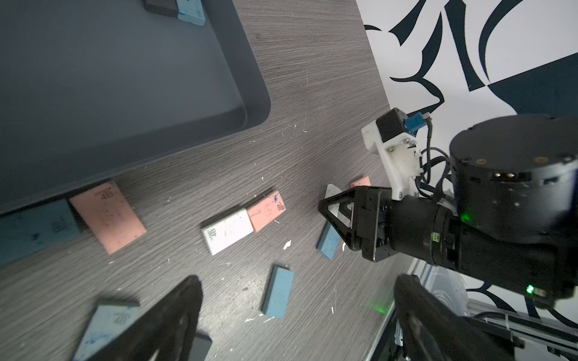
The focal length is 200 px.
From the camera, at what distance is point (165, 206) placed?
17.3 cm

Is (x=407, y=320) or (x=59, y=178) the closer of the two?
(x=407, y=320)

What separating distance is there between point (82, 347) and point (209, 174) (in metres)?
0.135

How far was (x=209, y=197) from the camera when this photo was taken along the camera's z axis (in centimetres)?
19.7

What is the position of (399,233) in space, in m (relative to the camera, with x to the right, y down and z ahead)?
(0.101, 0.054, 0.193)

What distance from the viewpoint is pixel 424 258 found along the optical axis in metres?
0.181

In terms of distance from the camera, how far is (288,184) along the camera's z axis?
0.260 metres

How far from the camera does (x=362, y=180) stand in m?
0.354

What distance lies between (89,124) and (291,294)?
24.4 cm

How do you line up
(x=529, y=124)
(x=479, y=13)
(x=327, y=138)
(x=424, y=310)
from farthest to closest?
(x=479, y=13), (x=327, y=138), (x=529, y=124), (x=424, y=310)

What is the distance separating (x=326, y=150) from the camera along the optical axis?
0.316 meters

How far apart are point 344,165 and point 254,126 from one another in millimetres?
187

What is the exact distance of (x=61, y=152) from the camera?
0.138 metres

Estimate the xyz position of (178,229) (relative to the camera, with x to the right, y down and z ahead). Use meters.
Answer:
(-0.102, 0.046, 0.177)

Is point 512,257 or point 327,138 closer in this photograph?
point 512,257

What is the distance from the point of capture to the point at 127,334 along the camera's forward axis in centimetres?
6.1

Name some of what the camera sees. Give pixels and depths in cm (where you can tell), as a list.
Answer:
- blue eraser (278, 291): 22.1 cm
- white eraser (331, 191)

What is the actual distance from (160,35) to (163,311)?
217mm
